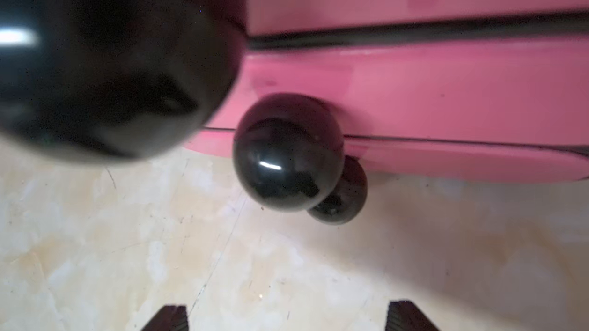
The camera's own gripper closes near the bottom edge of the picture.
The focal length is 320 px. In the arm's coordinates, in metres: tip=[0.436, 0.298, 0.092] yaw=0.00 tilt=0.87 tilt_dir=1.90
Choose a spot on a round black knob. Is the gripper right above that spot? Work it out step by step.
Round black knob: at (287, 138)
Where the gripper would land: (336, 305)
Offset right in the picture ≈ 0.010 m, ignoring height (the point only appears left of the landing spot because of the viewpoint)
Offset up in the picture ≈ 0.047 m
Picture right, in the arm's axes = (cos(yaw), sin(yaw)) = (cos(0.00), sin(0.00)) = (1.000, 0.000)
Picture up, in the arm's axes = (-sin(yaw), cos(yaw)) = (0.000, 1.000)
Move = offset right · picture right + offset up · picture up = 0.010 · (1.000, 0.000) + 0.047 · (0.000, 1.000) = (0.010, 0.047) m
Target = tip + move = (0.436, 0.298) + (0.010, 0.047) = (0.446, 0.345) m
Distance to move = √(0.010² + 0.047²) = 0.048 m
Lined up (within 0.02 m)? 0.048 ≥ 0.02, so no
